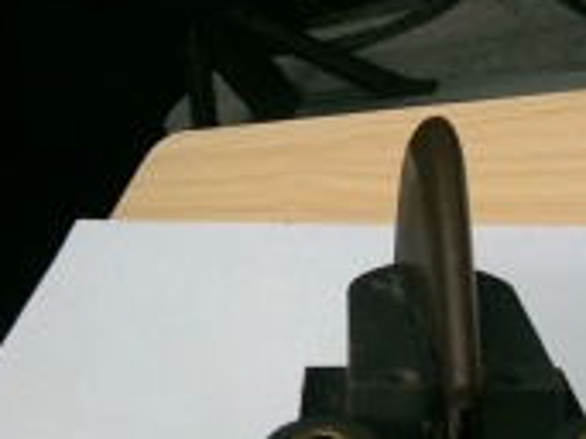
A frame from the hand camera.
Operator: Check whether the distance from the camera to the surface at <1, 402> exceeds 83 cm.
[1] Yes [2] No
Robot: [2] No
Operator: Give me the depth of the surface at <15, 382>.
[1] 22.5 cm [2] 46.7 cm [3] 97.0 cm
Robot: [2] 46.7 cm
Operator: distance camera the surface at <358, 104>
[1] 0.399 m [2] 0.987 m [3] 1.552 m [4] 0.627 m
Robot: [3] 1.552 m
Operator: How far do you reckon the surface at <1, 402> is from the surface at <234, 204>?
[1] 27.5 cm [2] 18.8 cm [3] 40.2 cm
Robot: [2] 18.8 cm
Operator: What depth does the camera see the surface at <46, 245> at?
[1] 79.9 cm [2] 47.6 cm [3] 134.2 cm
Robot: [3] 134.2 cm
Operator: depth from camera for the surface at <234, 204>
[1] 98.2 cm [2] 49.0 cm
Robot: [2] 49.0 cm
